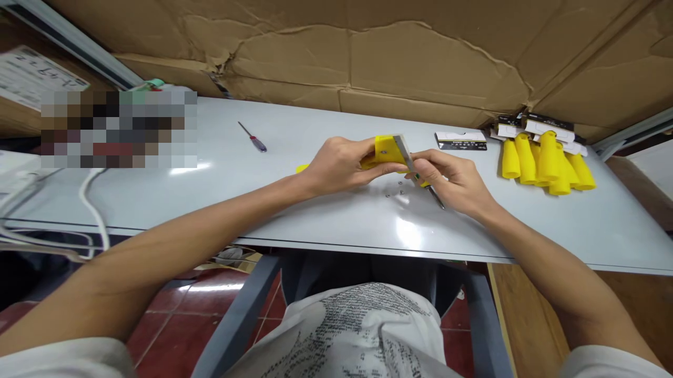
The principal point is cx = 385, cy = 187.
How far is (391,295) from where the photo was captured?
15.08 inches

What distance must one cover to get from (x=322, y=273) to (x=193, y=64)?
73.8cm

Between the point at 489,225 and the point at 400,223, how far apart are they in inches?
4.67

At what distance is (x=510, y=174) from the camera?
32.3 centimetres

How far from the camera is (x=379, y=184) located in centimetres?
29.7

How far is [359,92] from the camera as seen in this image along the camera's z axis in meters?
0.367

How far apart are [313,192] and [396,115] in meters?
0.348

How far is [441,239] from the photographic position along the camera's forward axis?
25.6 centimetres

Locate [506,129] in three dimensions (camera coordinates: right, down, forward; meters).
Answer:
(0.263, -0.167, 0.367)

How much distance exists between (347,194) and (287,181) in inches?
3.94

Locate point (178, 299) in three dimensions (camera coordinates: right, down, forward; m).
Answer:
(-0.959, 0.692, 0.787)

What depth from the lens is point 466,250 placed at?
25.3 cm

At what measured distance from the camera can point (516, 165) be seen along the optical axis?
1.094 ft

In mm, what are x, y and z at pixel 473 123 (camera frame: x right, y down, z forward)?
(216, -210, 415)

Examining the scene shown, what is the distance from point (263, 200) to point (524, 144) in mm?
485

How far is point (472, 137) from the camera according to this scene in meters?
0.379

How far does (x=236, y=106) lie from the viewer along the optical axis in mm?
381
